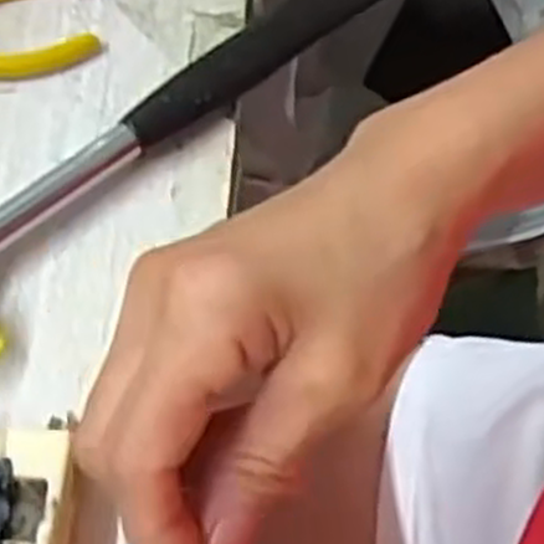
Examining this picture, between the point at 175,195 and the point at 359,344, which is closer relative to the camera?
the point at 359,344

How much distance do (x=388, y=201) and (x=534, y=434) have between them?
0.211 metres

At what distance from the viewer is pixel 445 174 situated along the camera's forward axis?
0.241 meters

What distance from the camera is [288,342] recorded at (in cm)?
22.1

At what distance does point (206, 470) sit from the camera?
229mm

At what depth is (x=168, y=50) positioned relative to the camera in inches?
15.12

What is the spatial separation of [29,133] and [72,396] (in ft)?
0.358

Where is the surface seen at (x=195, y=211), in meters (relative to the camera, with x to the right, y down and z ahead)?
(-0.027, -0.021, 0.347)

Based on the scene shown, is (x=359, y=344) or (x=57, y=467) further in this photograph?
(x=57, y=467)

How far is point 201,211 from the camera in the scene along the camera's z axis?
348 mm

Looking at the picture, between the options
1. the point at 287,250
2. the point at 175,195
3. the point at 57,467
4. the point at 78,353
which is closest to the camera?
the point at 287,250

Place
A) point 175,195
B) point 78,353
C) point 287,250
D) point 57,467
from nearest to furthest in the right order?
point 287,250, point 57,467, point 78,353, point 175,195

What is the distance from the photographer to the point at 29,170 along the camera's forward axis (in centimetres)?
35.1

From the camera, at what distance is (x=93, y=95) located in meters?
0.372

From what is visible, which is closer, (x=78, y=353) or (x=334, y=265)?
(x=334, y=265)

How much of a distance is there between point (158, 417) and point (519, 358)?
0.883ft

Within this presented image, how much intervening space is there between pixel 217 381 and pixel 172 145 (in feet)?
0.528

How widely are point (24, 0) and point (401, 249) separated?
231 mm

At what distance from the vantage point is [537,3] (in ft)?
2.165

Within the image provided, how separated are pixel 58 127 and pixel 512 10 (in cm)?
40.6

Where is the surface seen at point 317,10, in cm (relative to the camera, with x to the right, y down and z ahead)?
(1.6, -9.7, 37.8)

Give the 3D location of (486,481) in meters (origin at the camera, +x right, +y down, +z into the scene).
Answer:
(0.084, 0.083, 0.401)

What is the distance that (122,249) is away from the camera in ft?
1.101
